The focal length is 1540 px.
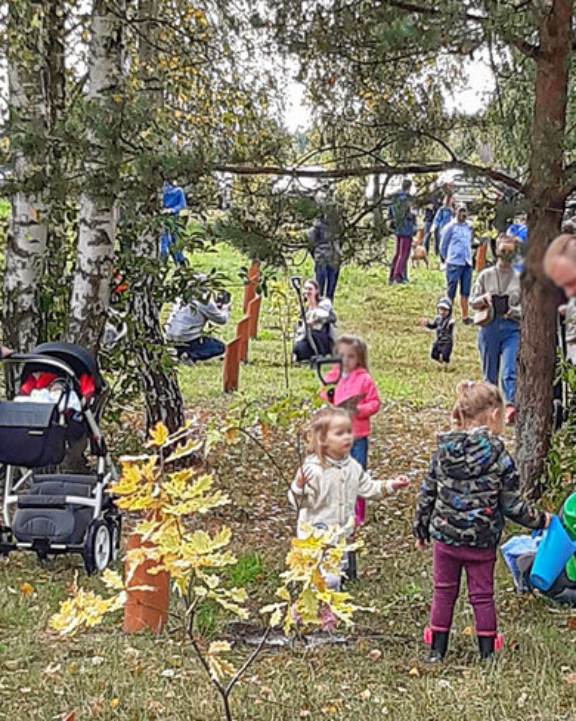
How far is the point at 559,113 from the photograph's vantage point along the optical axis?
7.58m

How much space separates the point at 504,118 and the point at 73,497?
2965 mm

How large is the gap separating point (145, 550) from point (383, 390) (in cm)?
1184

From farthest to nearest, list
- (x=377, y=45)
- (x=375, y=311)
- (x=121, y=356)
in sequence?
(x=375, y=311)
(x=121, y=356)
(x=377, y=45)

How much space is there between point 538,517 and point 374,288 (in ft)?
60.9

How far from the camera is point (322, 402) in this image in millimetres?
7374

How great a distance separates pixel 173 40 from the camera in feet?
31.1

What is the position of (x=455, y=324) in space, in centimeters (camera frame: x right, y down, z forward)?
(235, -52, 2174)

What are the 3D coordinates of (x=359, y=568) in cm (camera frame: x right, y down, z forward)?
(37, 109, 821)

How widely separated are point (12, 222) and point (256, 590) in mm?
3057

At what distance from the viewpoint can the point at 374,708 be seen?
18.7 ft

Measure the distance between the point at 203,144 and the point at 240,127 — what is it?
1940mm

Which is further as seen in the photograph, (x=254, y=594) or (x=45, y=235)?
(x=45, y=235)

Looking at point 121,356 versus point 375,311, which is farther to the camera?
point 375,311

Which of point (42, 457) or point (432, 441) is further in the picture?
point (432, 441)

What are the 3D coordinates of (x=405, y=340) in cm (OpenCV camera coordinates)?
(153, -27, 2020)

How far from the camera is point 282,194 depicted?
25.5ft

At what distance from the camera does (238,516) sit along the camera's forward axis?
9.67 m

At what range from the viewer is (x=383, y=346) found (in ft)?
63.3

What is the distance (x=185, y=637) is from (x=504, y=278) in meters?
6.09

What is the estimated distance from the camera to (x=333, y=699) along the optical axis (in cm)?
582

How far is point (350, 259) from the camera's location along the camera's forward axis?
7845 mm

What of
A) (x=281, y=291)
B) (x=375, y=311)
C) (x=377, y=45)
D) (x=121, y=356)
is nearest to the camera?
(x=377, y=45)
